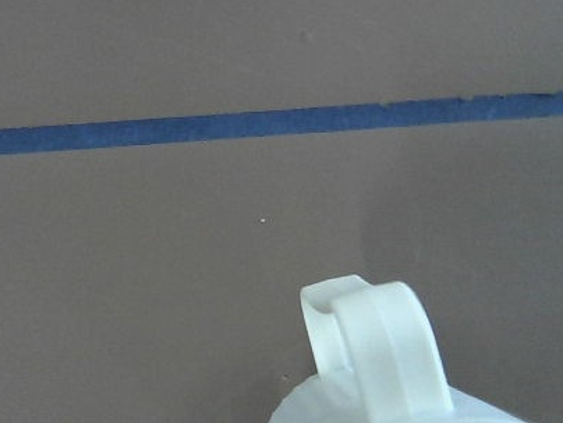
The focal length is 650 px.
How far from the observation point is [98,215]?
24.3 cm

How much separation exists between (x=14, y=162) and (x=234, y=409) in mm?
126

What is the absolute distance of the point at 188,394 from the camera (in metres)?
0.243

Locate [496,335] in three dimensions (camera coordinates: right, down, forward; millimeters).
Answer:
(83, 48, 258)

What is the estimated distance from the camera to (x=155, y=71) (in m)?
0.248

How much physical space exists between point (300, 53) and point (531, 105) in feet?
0.307

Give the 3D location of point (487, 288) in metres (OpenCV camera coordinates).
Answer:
(0.079, 0.030, 0.258)

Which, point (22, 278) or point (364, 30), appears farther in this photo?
point (364, 30)

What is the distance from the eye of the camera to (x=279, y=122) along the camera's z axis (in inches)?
9.96

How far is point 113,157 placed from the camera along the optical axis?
245 millimetres

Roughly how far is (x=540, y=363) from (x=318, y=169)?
0.114m

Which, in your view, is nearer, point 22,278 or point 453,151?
point 22,278

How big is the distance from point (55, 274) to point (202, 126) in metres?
0.080

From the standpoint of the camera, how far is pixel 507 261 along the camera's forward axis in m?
0.260

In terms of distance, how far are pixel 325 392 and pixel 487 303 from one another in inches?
3.49

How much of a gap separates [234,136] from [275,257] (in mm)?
49

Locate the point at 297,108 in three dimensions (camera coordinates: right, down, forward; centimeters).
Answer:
(0.6, -4.0, 25.4)

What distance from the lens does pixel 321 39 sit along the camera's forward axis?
25.7 cm

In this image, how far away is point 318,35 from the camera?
10.10 inches

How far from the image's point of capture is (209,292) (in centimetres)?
24.6
